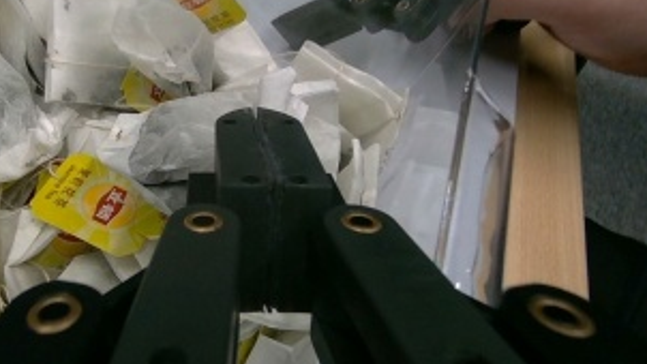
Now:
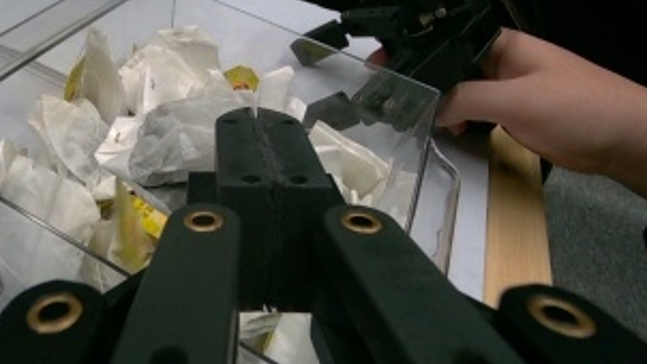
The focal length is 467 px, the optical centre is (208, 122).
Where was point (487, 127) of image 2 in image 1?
[522, 24]
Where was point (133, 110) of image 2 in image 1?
[45, 41]
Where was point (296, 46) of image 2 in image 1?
out of view
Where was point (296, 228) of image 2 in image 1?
on the gripper
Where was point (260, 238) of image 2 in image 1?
on the gripper
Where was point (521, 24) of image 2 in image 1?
out of view
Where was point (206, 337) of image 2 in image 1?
on the gripper
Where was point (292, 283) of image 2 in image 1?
on the gripper
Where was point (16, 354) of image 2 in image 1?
on the gripper
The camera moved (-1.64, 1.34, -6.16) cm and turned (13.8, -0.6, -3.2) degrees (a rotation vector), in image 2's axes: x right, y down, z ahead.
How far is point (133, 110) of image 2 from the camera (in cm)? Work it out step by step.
Same point in image 1: (45, 41)
Lens distortion: small
Corrected for the turn = (45, 41) rotated by (-13.8, 0.6, 3.2) degrees = (54, 146)
Disparity in x = 54 - 133 = -79 px
Pixels from centre = 54 - 208 = -154 px
Depth = (focal length · move right - pixels from centre · move ahead) / disparity = (467 · (-1.64) - (-154) · (-6.16)) / (-79) = (-765.88 - 948.64) / (-79) = -1714.52 / (-79) = 21.7 cm
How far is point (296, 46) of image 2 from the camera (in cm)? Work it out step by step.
Same point in image 1: out of view, so can't triangulate
Depth ≈ 22.4 cm
